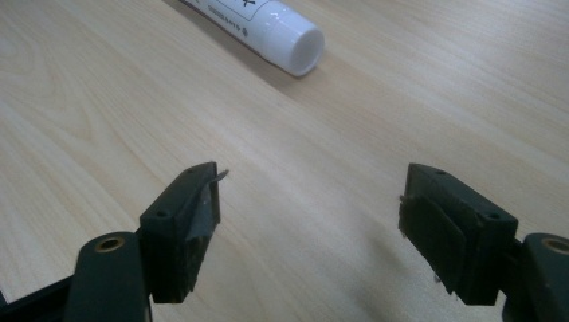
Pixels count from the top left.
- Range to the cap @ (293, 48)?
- About 14.8 centimetres.
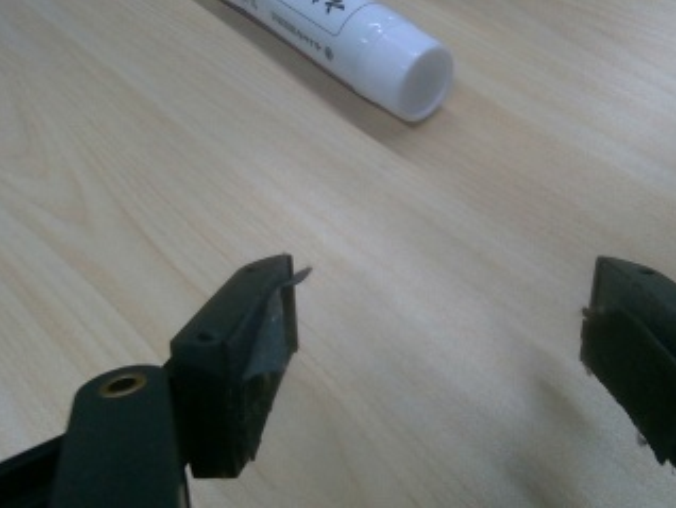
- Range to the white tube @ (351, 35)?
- About 15.4 centimetres.
